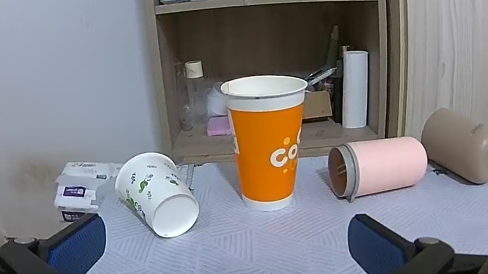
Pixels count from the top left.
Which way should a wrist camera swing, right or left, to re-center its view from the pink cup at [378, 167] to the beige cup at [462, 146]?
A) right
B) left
A
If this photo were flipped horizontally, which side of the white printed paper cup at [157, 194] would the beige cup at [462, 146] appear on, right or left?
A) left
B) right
A
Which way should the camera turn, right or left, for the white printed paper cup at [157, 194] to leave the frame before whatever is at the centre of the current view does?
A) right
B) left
A
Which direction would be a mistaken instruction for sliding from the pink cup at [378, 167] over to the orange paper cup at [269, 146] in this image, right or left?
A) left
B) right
B
